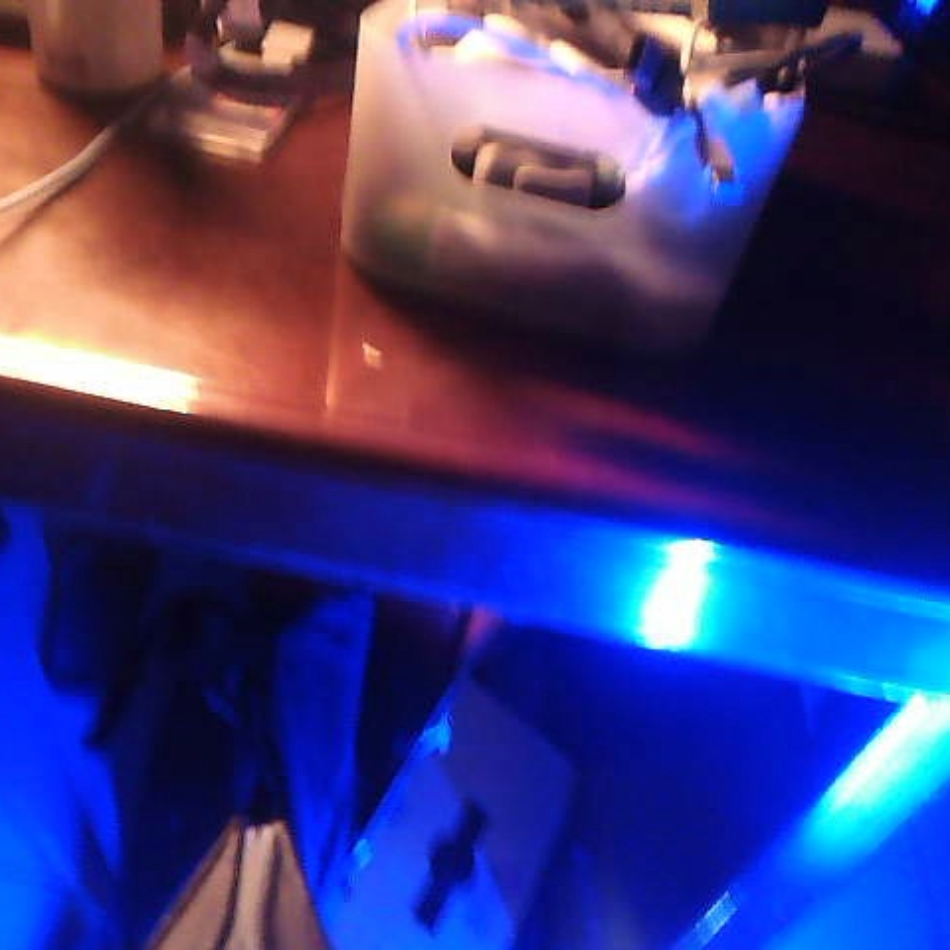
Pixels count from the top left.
(1) In 3D, how far are the fingertips from the box @ 567,268? A rough figure will do.
Solution: 26 centimetres.
